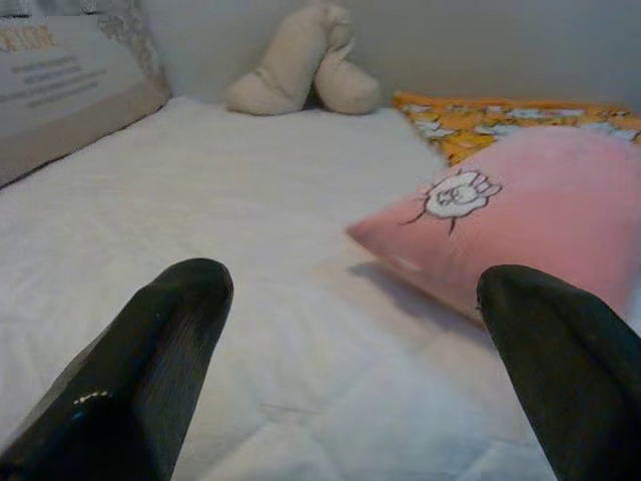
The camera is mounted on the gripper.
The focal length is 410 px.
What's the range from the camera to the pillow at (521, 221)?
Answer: 14.0 in
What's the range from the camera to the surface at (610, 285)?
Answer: 12.5 in
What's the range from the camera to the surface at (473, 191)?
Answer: 15.7 in
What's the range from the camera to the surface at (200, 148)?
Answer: 34.9 in
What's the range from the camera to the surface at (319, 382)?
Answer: 14.0 in
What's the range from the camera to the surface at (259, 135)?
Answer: 38.4 in
